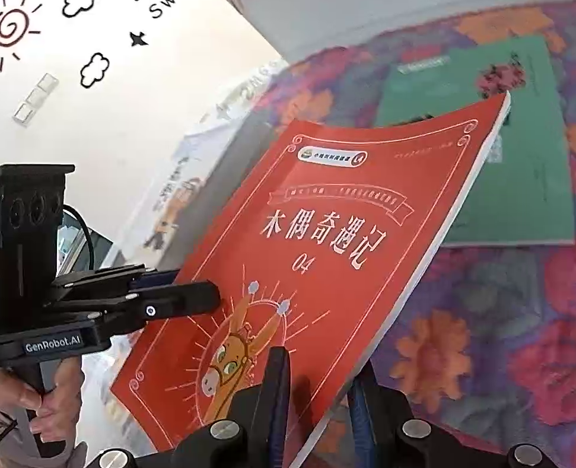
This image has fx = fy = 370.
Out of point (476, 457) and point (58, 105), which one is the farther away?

Point (58, 105) is the more distant one.

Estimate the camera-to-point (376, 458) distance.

Estimated at 2.7 inches.

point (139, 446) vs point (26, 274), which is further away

Probably point (139, 446).

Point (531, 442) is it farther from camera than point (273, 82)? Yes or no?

no

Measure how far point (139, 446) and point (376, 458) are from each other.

Estimated: 13.3 inches.

